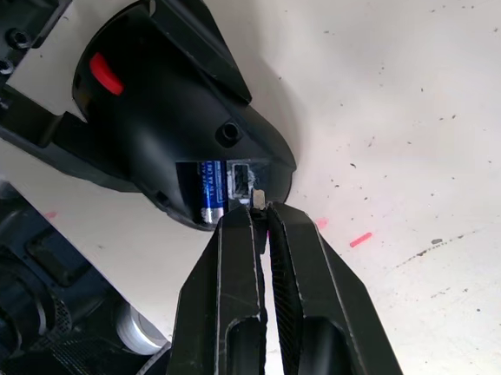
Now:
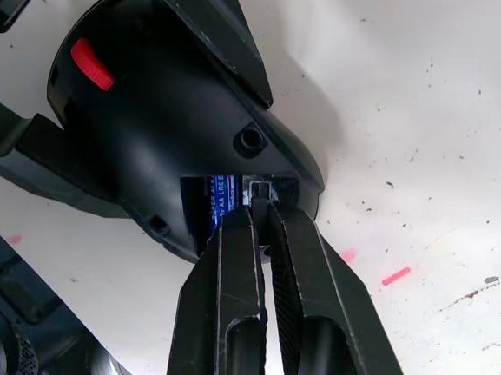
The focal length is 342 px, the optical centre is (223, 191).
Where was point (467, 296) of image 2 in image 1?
[418, 254]
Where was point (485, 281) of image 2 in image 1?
[432, 242]
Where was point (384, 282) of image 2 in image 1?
[351, 244]
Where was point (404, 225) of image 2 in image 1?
[365, 198]
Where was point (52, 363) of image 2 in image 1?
[83, 320]
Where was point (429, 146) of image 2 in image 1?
[383, 133]
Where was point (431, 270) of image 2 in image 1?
[388, 234]
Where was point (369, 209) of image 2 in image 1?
[337, 186]
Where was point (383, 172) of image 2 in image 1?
[347, 155]
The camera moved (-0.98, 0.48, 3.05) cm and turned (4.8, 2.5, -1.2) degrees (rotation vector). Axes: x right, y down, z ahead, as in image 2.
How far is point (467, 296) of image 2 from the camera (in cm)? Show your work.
In image 1: (418, 254)
Lens distortion: small
With the camera's turn undone = (418, 254) rotated by (-4.8, -2.5, 1.2) degrees = (401, 286)
Parallax in x = 401 − 467 = -66 px
Pixels from centre = 401 − 223 = 178 px
Depth = (focal length × move right − pixels from centre × move ahead) ÷ parallax = (342 × (-0.98) − 178 × 3.05) ÷ (-66) = (-335.16 − 542.9) ÷ (-66) = -878.06 ÷ (-66) = 13.3 cm
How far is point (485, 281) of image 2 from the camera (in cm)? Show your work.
In image 1: (432, 242)
Lens distortion: too large to triangulate
Depth ≈ 12.6 cm
